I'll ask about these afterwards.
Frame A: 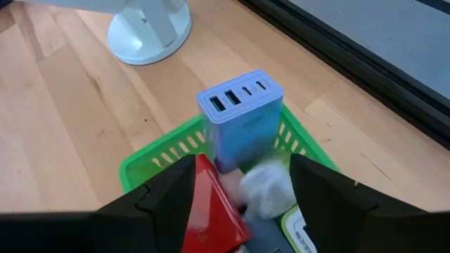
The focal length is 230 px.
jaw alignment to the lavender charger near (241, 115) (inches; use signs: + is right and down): (-0.1, -0.7)
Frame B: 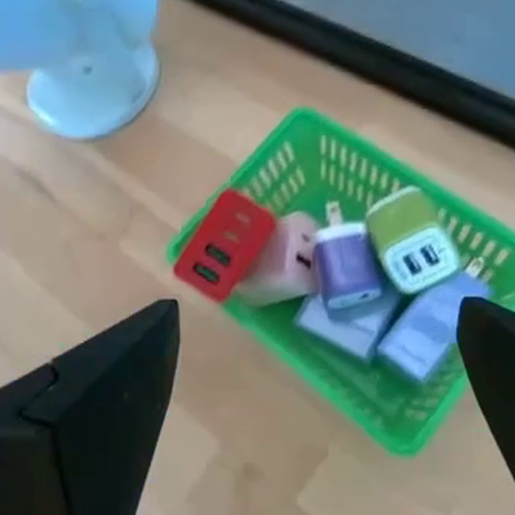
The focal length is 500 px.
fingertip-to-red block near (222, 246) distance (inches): 4.6
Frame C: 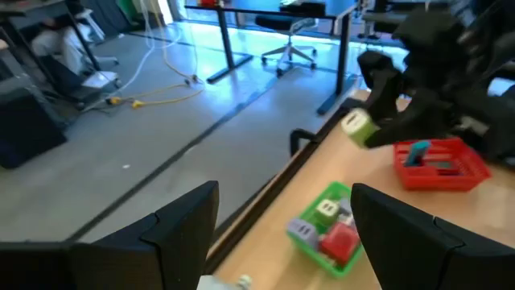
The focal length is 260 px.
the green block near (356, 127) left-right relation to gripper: right
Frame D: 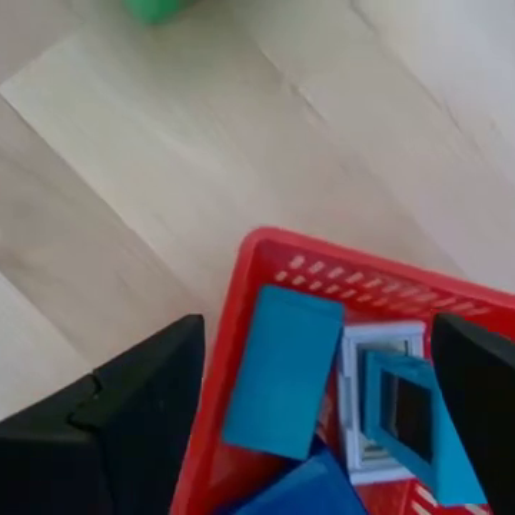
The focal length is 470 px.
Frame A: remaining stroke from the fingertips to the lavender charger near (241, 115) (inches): 0.8
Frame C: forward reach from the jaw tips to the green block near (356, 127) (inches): 7.4
